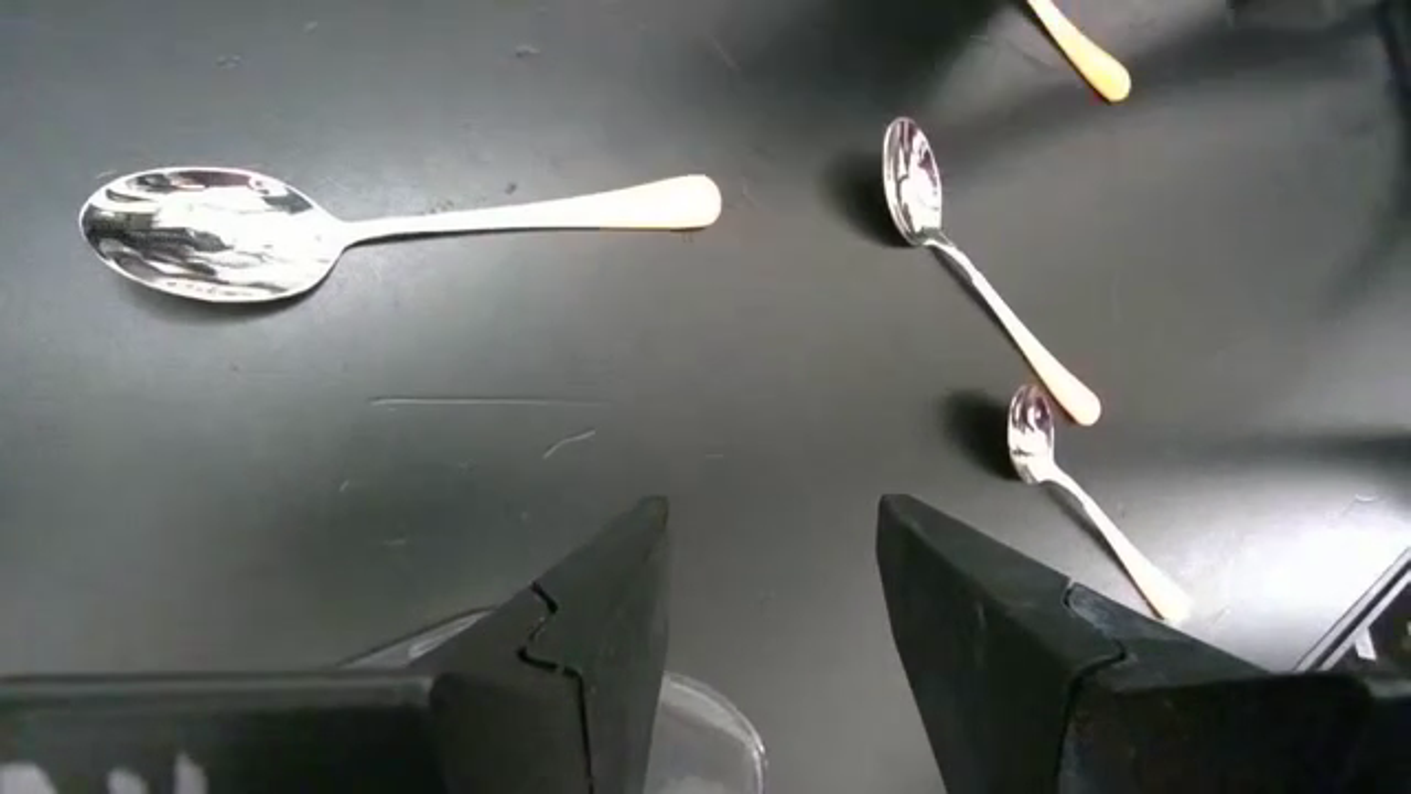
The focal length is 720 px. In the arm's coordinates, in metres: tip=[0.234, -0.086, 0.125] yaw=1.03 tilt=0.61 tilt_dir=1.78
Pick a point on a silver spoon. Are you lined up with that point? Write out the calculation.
Silver spoon: at (1030, 415)
Where the gripper would land if it went straight down: (554, 484)
Error right in the picture ≈ 0.194 m
Error up in the picture ≈ 0.024 m
Picture right, in the arm's axes = (cos(yaw), sin(yaw)) = (cos(1.03), sin(1.03)) = (0.515, 0.857)
Picture up, in the arm's axes = (-sin(yaw), cos(yaw)) = (-0.857, 0.515)
Move = error right · picture right + error up · picture up = 0.194 · (0.515, 0.857) + 0.024 · (-0.857, 0.515) = (0.079, 0.179) m
Goal = tip + move = (0.234, -0.086) + (0.079, 0.179) = (0.313, 0.093) m
Distance to move = √(0.079² + 0.179²) = 0.196 m
Lined up (within 0.02 m)? 0.196 ≥ 0.02, so no
